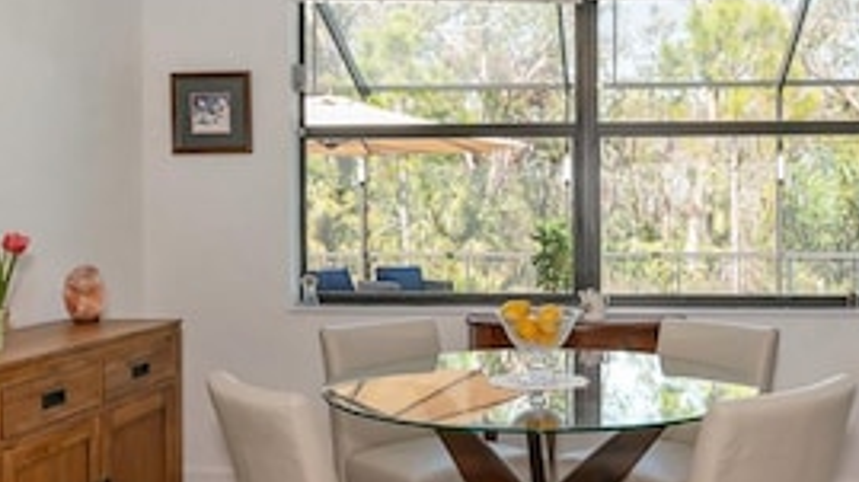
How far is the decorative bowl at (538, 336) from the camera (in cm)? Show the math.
Edges: (498, 317), (579, 317)
Physical size ≈ 23.7 cm
Size in pixels = 579 - 498 = 81 px
Focal length ≈ 930 px
Depth = focal length · physical size / size in pixels = 930 · 23.7 / 81 = 272.1 cm
